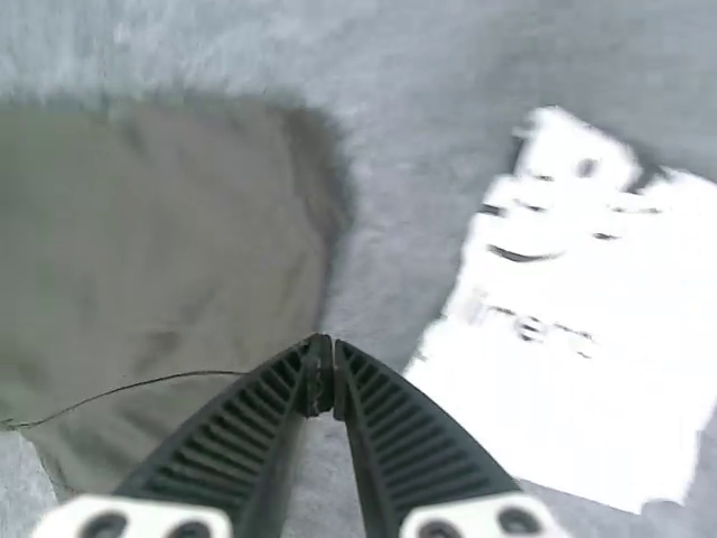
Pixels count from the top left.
Tell me how far into the scene the white printed shirt near (583, 336) sits, measured from the camera. Answer in cm. Write numbers in words.
=> Twenty-five centimetres
What's the camera depth reading for the spot at (247, 304), in cm? Write numbers in words.
=> Twenty-six centimetres
Please identify which of the spot at (151, 216) and the spot at (592, 519) is nearest the camera.
=> The spot at (151, 216)
Where along the depth axis is the spot at (361, 96), counting from the camera, in cm? Write numbers in words.
=> Twenty-four centimetres
What's the camera's distance to the spot at (444, 353), in cm? Write numbers in words.
=> Twenty-four centimetres
Please tell me the depth of the spot at (282, 130) as seen from the camera. Answer in cm. Write numbers in words.
=> Twenty-four centimetres
Say the depth of the spot at (80, 481). Answer in cm. Write numbers in words.
=> Twenty-six centimetres
